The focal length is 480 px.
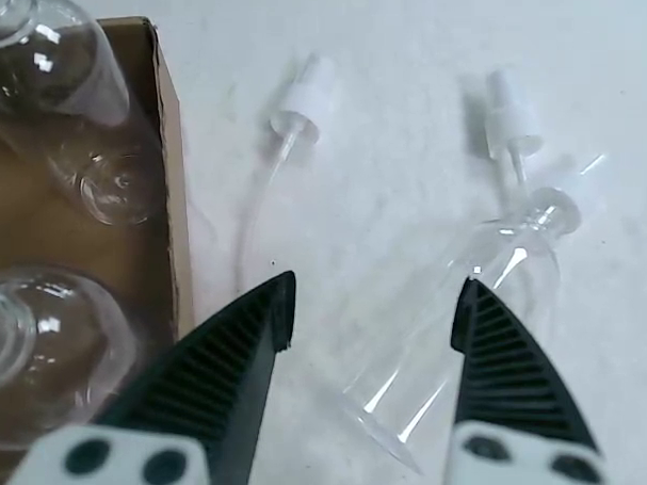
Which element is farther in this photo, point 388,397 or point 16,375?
point 388,397

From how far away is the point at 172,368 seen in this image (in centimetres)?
9.5

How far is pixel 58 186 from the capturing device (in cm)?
20.6

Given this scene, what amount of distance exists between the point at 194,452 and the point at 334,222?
0.529ft

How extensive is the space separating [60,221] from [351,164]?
13.6 centimetres

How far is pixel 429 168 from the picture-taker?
0.791 feet

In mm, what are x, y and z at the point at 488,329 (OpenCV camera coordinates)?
(39, 20, 112)

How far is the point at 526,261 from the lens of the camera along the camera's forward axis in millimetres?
224

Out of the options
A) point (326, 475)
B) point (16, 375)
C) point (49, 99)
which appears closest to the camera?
point (16, 375)

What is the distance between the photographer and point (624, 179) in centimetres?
24.5

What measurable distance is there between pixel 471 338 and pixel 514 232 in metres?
0.132

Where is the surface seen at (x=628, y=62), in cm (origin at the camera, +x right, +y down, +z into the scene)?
(17.8, -10.5, 27.7)

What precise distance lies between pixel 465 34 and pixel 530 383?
23.9 centimetres

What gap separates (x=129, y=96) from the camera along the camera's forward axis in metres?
0.168

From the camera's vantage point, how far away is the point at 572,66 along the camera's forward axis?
0.893 ft

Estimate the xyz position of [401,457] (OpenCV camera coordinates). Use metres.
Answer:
(0.031, 0.085, 0.191)

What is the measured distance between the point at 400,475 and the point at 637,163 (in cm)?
19.8

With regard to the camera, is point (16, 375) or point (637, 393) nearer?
point (16, 375)

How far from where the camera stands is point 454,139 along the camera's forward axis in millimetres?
249

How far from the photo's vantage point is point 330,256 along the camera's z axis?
0.726 ft

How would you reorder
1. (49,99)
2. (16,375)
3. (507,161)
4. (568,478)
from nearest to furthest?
(568,478) < (16,375) < (49,99) < (507,161)

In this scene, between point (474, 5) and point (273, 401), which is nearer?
point (273, 401)
